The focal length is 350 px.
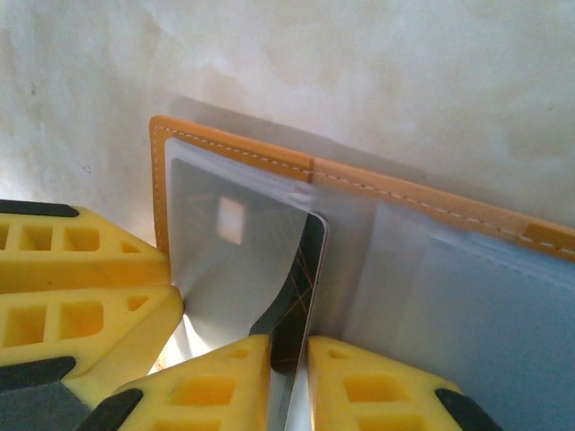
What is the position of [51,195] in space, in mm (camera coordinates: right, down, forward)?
(-124, -13, 184)

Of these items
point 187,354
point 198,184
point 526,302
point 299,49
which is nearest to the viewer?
point 526,302

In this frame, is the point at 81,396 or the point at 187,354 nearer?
the point at 81,396

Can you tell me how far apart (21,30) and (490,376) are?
0.230 metres

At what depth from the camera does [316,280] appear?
0.086 m

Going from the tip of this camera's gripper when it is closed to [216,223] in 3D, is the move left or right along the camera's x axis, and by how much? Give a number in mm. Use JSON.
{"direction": "left", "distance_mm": 22}

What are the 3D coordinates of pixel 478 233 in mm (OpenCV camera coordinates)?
(36, 3, 67)

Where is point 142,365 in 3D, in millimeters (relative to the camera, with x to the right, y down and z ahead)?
(-42, 43, 102)

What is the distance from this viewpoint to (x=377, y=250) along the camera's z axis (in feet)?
0.255

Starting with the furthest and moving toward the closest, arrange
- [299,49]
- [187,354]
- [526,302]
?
1. [187,354]
2. [299,49]
3. [526,302]

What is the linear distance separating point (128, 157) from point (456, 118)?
0.116 metres

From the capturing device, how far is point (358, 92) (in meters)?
0.078

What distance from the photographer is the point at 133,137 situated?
131 mm

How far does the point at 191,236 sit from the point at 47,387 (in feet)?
0.171

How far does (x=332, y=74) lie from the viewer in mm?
81

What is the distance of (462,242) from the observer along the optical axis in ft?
0.223

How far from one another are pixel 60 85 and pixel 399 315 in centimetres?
16.9

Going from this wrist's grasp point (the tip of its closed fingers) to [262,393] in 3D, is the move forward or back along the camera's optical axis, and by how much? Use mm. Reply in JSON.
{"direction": "back", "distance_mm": 23}

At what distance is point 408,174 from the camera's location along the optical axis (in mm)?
75

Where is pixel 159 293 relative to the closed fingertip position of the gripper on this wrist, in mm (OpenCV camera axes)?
(-40, -13, 14)

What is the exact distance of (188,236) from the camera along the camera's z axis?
113mm

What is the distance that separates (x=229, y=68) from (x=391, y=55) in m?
0.046

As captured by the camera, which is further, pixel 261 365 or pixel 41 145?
pixel 41 145

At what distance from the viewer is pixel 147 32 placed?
0.378 feet

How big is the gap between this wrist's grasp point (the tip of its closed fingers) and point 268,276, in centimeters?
2.1

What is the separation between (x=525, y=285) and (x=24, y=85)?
22.5 cm

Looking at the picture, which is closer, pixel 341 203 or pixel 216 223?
pixel 341 203
